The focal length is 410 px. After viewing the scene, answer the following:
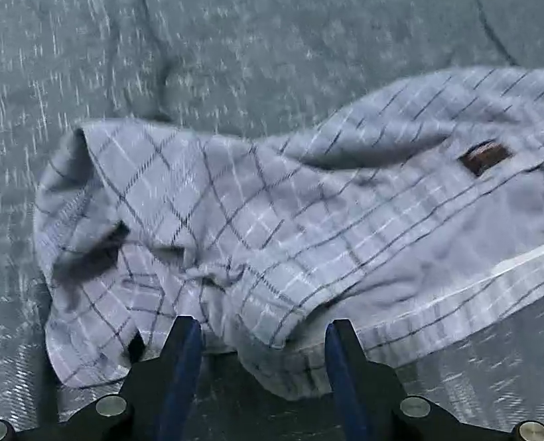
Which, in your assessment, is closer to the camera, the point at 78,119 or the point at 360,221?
the point at 360,221

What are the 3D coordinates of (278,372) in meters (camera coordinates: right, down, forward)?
(0.003, 0.055, 0.138)

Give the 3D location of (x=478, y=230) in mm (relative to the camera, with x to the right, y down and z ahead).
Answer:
(92, 4, 164)

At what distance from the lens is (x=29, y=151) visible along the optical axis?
0.173m

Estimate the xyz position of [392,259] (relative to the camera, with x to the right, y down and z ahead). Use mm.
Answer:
(47, 15, 153)

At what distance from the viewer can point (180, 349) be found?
0.329ft

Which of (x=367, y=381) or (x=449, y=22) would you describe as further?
(x=449, y=22)

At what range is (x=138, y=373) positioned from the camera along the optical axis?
3.53 inches

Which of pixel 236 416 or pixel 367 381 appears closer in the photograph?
pixel 367 381

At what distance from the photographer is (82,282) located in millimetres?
146

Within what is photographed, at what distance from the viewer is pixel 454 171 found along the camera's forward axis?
17.0 cm

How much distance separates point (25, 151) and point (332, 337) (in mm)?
168

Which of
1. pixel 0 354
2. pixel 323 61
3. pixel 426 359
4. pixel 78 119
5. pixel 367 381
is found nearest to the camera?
pixel 367 381

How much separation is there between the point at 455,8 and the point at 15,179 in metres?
0.334

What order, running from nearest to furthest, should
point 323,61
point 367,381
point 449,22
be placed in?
point 367,381, point 323,61, point 449,22

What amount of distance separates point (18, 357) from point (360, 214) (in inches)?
5.97

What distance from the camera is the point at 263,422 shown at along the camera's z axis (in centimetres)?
13.8

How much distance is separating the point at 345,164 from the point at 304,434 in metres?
0.110

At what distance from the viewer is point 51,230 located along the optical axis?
14.0cm

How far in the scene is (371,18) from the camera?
0.815 ft

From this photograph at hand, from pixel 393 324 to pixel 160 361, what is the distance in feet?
0.307

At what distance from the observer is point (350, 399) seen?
8.9 centimetres

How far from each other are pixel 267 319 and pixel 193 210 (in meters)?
0.048
